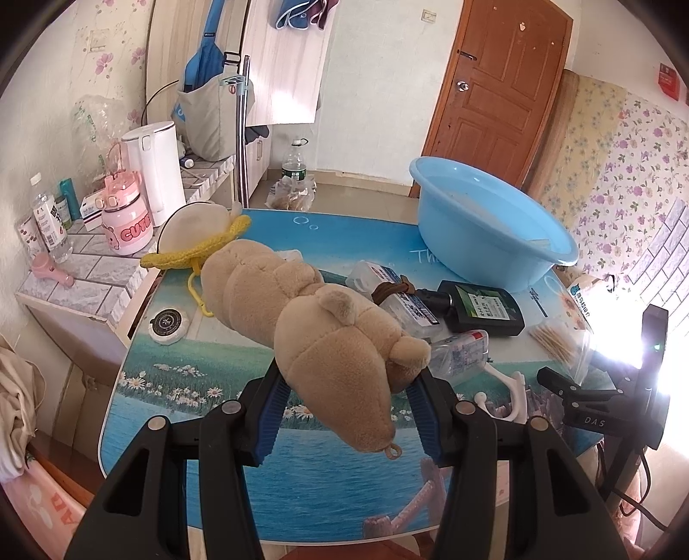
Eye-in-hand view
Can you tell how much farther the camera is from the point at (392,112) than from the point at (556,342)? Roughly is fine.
1.13 meters
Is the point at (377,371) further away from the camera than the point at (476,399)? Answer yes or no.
no
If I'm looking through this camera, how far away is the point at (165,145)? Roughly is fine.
0.37 meters
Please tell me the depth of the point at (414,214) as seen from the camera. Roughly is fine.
1.60 meters
